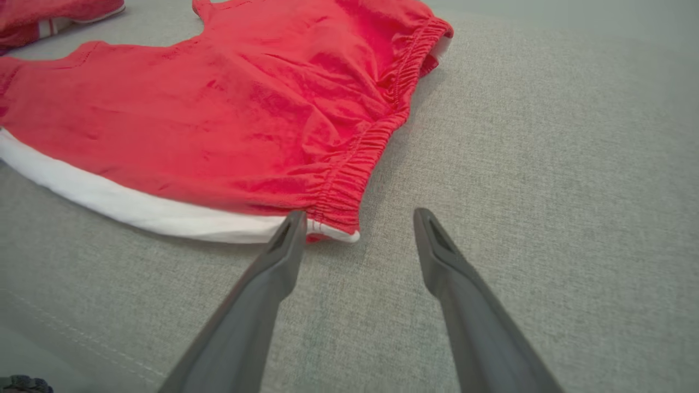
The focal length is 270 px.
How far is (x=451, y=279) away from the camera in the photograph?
74 millimetres

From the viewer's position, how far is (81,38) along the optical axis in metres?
0.30

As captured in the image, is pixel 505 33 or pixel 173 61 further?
pixel 505 33

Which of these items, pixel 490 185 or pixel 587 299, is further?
pixel 490 185

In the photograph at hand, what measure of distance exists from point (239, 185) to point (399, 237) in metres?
0.09

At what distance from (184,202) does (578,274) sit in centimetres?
21.0

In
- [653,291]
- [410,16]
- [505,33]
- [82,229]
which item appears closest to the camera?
[653,291]

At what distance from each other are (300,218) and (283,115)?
101mm

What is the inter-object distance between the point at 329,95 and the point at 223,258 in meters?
0.12

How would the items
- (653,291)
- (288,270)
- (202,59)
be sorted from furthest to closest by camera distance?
(202,59) → (653,291) → (288,270)

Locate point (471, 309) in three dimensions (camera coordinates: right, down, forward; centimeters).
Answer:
(2.9, 2.8, 6.6)

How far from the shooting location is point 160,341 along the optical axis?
0.13m

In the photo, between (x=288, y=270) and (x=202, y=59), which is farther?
(x=202, y=59)

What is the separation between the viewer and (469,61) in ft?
0.77

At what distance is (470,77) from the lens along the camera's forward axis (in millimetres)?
218

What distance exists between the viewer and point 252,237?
0.456 feet

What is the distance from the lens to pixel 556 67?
0.753 ft

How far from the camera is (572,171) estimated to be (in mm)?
160

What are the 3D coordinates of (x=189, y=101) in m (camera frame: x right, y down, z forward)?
(-0.122, -0.070, 0.199)

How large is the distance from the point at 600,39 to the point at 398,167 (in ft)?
0.93

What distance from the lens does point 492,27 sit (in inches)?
11.02

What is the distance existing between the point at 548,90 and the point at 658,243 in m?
0.13

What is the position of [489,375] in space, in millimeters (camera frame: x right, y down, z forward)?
(28, 37, 55)
